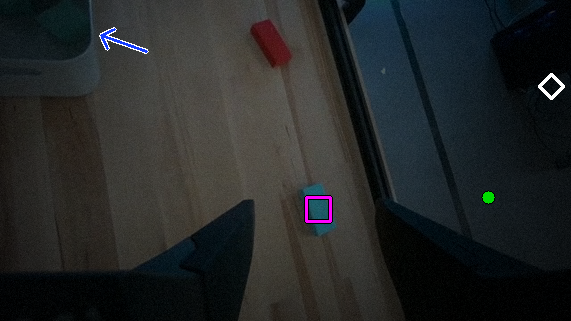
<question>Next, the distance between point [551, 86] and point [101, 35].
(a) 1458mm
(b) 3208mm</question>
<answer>b</answer>
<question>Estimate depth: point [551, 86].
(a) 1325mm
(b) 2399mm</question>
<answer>b</answer>
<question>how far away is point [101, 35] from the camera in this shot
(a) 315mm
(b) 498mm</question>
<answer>a</answer>
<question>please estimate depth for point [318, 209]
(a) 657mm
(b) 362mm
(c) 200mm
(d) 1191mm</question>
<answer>b</answer>
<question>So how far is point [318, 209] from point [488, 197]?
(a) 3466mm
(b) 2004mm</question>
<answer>b</answer>
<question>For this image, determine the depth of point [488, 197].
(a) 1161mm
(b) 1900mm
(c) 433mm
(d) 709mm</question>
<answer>b</answer>
